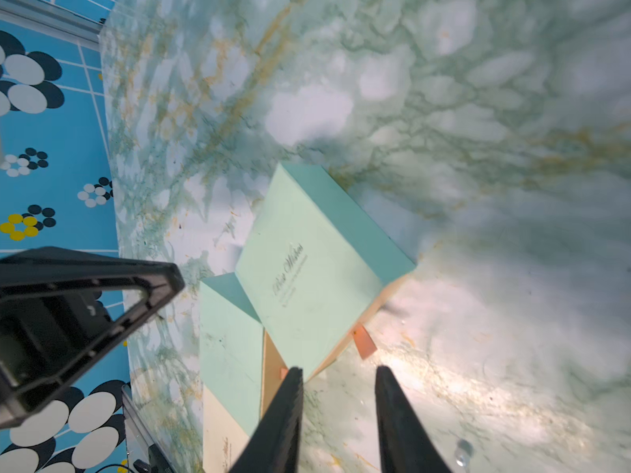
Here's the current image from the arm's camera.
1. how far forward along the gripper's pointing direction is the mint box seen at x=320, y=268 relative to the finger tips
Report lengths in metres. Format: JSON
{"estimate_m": 0.052}
